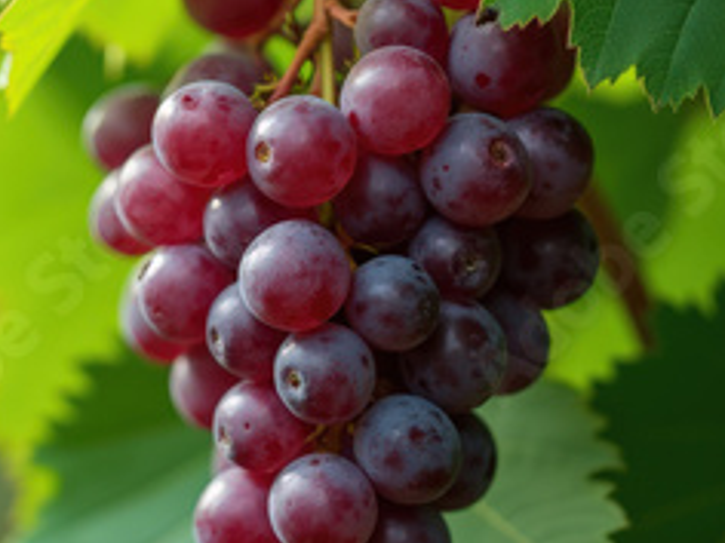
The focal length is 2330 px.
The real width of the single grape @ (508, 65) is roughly 0.9 in.
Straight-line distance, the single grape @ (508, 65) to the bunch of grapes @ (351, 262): 1.8 in.
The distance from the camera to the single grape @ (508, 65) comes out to 16.6 in.
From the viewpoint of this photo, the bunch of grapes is 16.7 in away.
